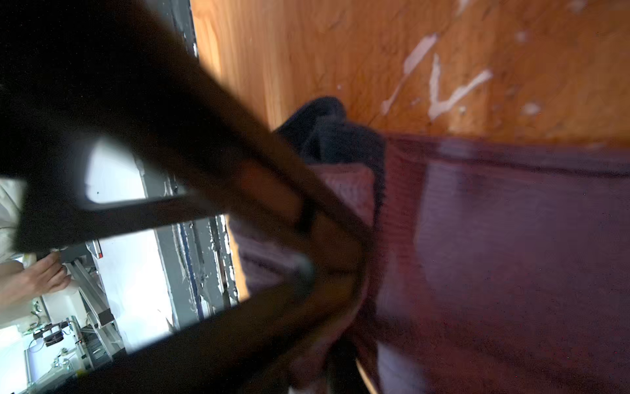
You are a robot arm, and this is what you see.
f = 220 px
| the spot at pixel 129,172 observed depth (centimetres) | 22.7 |
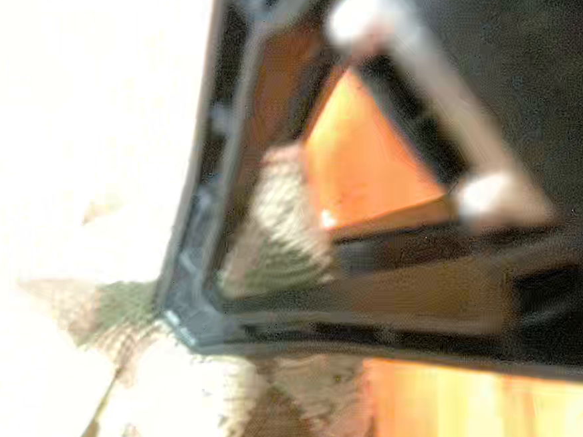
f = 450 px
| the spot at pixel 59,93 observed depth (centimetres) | 10.5 |
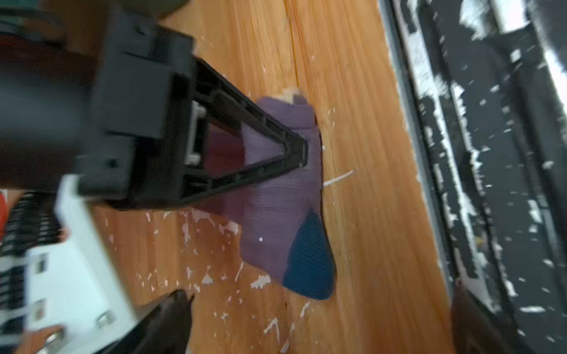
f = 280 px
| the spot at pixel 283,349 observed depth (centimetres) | 21.1 |
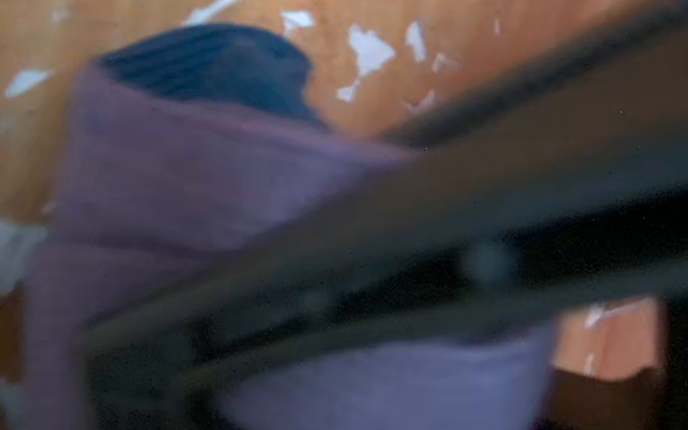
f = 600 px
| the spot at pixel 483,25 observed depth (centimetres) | 14.9 |
